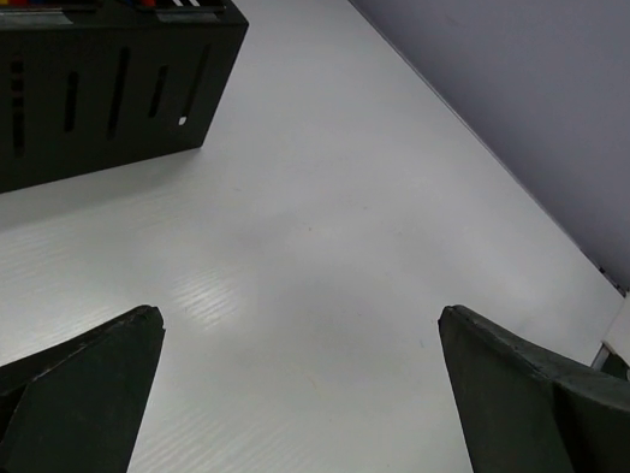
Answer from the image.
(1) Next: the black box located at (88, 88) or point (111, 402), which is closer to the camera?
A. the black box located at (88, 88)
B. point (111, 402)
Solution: B.
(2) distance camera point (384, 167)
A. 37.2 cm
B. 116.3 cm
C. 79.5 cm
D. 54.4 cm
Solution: D.
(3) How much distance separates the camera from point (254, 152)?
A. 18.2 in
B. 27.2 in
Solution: A.
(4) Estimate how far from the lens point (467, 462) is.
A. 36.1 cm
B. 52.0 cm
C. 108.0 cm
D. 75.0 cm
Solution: A.
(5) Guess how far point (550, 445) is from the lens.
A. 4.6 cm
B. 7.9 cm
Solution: B.
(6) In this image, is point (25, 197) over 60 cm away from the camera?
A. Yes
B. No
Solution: B.
